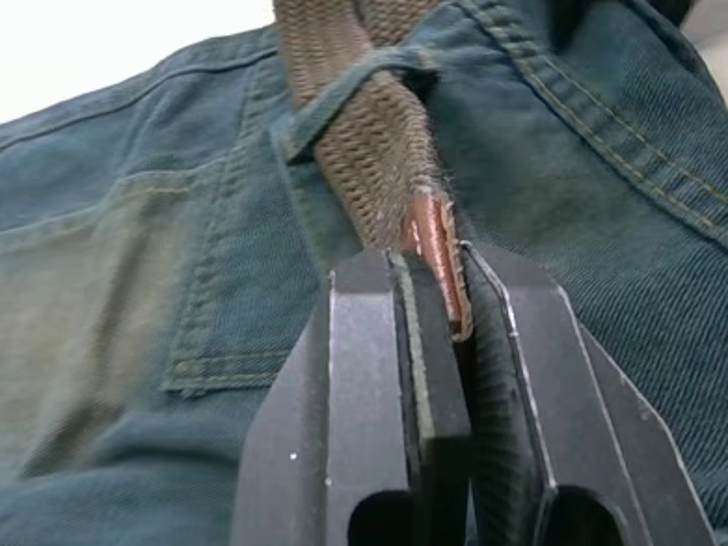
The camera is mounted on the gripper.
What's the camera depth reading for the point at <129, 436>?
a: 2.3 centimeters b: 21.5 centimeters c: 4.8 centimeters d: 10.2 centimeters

b

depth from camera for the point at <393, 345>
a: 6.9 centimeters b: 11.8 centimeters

a

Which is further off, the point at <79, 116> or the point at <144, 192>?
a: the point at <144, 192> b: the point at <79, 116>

b

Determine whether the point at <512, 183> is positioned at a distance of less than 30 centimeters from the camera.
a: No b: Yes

b

